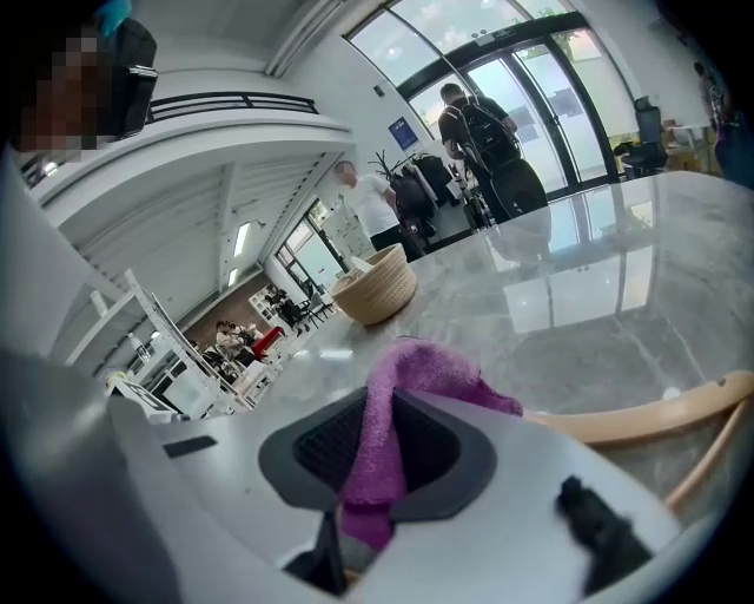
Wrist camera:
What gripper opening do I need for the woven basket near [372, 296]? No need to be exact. around 9 centimeters
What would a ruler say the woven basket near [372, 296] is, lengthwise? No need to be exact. around 15 centimeters
